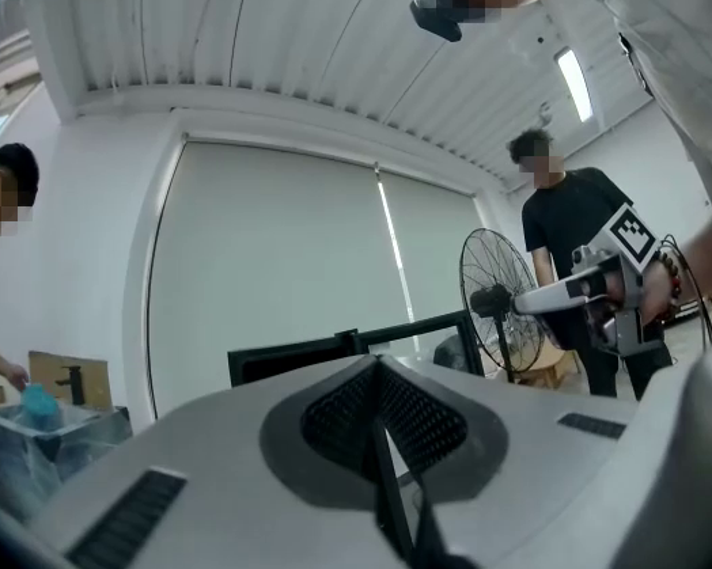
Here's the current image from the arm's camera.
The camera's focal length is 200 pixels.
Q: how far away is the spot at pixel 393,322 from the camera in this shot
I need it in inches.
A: 59.1 in
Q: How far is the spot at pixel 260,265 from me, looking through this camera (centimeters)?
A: 121.5 cm
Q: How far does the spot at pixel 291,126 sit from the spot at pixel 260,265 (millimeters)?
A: 1144 mm
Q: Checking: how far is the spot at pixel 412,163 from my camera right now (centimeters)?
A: 192.2 cm
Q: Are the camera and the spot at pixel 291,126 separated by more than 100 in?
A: No
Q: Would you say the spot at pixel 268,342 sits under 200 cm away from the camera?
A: Yes
